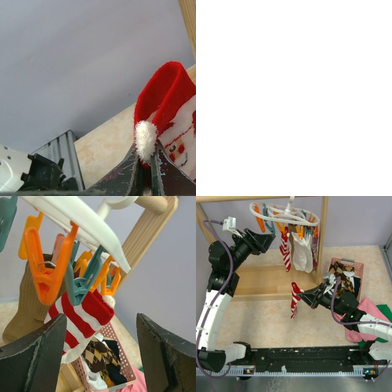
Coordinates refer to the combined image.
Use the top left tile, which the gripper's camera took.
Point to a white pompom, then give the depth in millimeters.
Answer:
(145, 138), 112 millimeters

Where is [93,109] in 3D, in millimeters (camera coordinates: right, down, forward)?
(-10, 35, 785)

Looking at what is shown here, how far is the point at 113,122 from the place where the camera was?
2.327ft

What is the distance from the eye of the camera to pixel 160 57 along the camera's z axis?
752mm

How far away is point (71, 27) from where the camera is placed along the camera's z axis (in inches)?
26.65

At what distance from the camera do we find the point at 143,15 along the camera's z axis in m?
0.692

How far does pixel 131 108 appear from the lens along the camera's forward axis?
28.28 inches

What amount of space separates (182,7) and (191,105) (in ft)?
1.448

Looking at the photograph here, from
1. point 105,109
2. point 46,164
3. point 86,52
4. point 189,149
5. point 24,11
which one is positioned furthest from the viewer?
point 105,109

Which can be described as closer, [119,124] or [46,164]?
[46,164]

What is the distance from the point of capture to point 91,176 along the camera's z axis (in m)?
0.582

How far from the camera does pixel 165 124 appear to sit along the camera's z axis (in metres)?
0.130

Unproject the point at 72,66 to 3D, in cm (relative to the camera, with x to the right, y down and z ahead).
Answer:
(-6.5, -8.5, 71.9)

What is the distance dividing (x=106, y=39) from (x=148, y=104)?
0.591 m

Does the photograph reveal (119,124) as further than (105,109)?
No

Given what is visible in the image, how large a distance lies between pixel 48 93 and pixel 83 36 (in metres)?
0.184

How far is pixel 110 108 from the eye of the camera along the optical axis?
794 mm

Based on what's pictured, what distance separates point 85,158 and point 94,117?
177 millimetres
